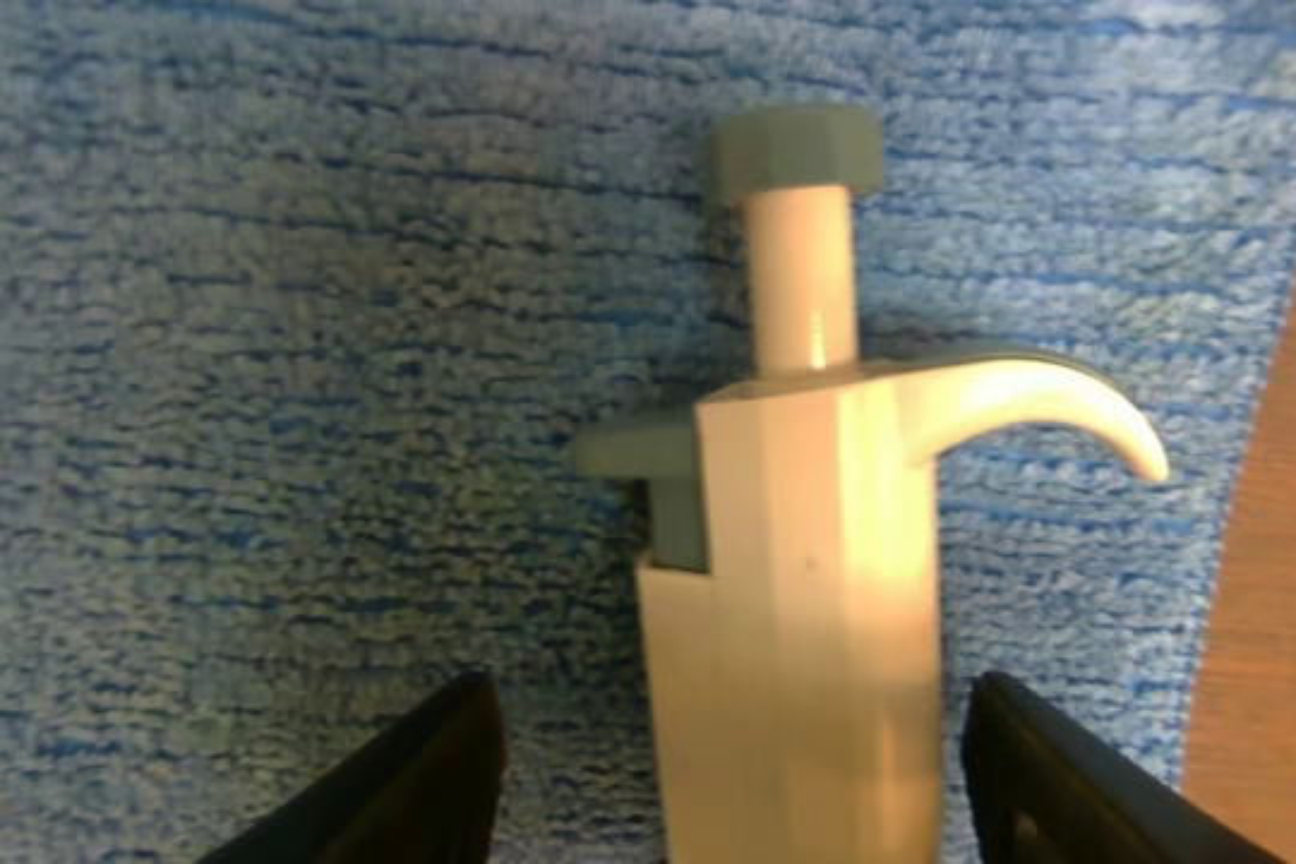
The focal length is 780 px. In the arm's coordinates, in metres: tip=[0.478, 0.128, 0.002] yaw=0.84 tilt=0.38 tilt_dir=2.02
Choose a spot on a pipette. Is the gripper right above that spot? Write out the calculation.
Pipette: pixel (790, 625)
Spot straight below the gripper: (715, 722)
Offset right in the picture ~ 0.006 m
Offset up in the picture ~ 0.019 m
Picture right, in the arm's axes = (cos(yaw), sin(yaw)) = (cos(0.84), sin(0.84)) = (0.667, 0.745)
Picture up, in the arm's axes = (-sin(yaw), cos(yaw)) = (-0.745, 0.667)
Move = offset right * picture right + offset up * picture up = 0.006 * (0.667, 0.745) + 0.019 * (-0.745, 0.667) = (-0.010, 0.017) m
Goal = tip + move = (0.478, 0.128) + (-0.010, 0.017) = (0.468, 0.145) m
Length of the move = sqrt((-0.010)**2 + 0.017**2) = 0.01972 m
Lined up (within 0.02 m)? 0.01972 < 0.02, so yes
